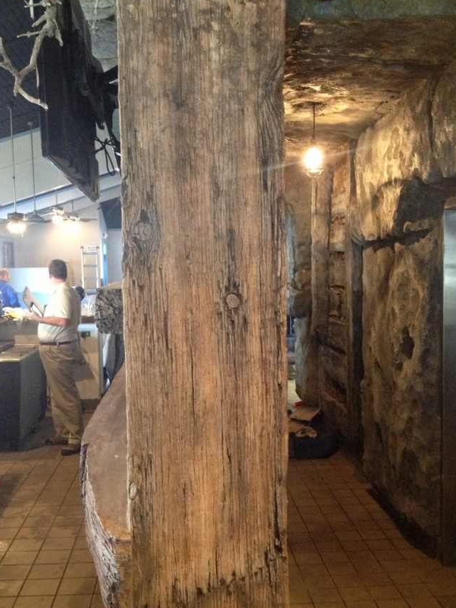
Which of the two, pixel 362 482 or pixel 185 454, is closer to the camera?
pixel 185 454

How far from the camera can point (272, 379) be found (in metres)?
1.46

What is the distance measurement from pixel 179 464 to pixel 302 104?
2813mm

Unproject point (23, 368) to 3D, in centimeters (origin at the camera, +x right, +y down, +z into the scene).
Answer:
(-217, 68, 627)

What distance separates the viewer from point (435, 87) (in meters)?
2.96

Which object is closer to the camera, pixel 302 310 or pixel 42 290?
pixel 302 310

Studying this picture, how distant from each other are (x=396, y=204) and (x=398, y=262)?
48cm

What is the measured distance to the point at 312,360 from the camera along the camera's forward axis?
266 inches

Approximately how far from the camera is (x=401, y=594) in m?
3.35

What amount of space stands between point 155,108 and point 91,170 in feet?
9.98

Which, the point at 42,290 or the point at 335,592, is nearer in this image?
the point at 335,592

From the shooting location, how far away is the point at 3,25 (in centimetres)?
572

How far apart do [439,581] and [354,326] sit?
2.16 m

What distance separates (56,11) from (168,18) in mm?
1073

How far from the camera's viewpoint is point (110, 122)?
13.4 feet

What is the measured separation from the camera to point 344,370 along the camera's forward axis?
5677 millimetres

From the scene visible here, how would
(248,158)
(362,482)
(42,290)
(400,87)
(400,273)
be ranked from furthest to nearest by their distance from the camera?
(42,290) → (362,482) → (400,273) → (400,87) → (248,158)

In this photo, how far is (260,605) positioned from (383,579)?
7.66 feet

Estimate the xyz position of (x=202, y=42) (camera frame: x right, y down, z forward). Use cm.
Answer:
(-6, -61, 138)

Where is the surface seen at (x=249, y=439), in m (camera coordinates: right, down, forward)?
(0.05, 0.33, 1.46)

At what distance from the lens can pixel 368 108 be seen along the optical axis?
12.5 feet

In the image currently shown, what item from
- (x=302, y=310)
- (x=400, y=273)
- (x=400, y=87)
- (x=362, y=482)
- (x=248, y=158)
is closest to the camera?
(x=248, y=158)

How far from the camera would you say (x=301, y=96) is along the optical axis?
3472 mm
